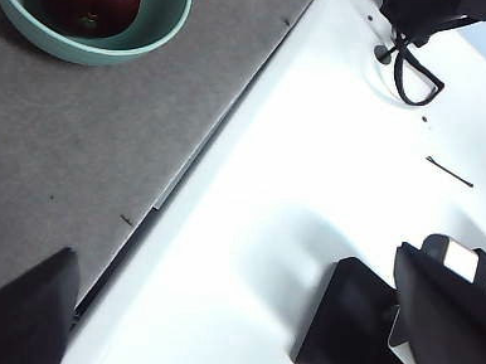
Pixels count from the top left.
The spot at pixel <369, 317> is 2 cm above the table.
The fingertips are 22 cm off the table.
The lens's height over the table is 33 cm.
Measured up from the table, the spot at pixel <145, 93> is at 0 cm.
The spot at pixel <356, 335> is 2 cm above the table.
